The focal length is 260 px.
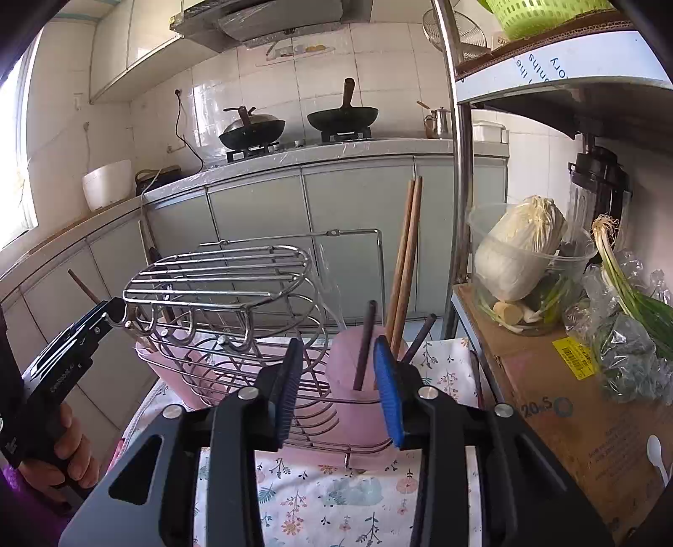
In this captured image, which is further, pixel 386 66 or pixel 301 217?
pixel 386 66

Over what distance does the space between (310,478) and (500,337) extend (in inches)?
12.82

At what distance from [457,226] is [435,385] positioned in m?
0.289

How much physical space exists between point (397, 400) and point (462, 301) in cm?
41.3

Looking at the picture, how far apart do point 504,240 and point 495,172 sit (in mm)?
663

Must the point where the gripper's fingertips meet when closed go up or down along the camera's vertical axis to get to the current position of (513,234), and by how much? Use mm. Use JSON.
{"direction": "up", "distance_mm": 100}

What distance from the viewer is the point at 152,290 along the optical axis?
14.1 centimetres

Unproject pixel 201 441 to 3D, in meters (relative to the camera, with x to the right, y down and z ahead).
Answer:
(-0.043, 0.051, 0.061)

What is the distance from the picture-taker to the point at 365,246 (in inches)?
37.85

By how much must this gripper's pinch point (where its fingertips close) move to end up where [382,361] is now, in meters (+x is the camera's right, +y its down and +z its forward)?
(0.017, -0.002, -0.025)

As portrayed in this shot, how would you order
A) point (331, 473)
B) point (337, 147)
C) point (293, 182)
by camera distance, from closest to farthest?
point (331, 473) → point (337, 147) → point (293, 182)

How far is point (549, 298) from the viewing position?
0.295 m

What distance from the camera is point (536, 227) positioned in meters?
0.303

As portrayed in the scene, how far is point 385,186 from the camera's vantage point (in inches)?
33.22

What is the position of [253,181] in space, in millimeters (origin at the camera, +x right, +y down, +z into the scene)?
(-307, -345, 854)

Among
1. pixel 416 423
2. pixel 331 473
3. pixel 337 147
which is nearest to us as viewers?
pixel 416 423

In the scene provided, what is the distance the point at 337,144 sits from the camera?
0.777 m

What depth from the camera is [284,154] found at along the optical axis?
2.608ft

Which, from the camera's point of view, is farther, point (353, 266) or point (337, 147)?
point (353, 266)

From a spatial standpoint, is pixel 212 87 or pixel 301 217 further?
pixel 212 87

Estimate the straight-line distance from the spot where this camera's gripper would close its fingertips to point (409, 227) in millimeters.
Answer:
85

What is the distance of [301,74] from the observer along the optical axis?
1.065 metres

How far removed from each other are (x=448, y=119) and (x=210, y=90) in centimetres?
130.5

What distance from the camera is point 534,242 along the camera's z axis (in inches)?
11.71

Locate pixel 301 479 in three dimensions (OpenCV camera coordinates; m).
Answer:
(-0.042, 0.224, 0.222)

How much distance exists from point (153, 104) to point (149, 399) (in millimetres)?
1798

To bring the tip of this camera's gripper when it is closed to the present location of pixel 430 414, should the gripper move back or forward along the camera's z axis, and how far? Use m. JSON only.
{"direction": "back", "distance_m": 0.062}
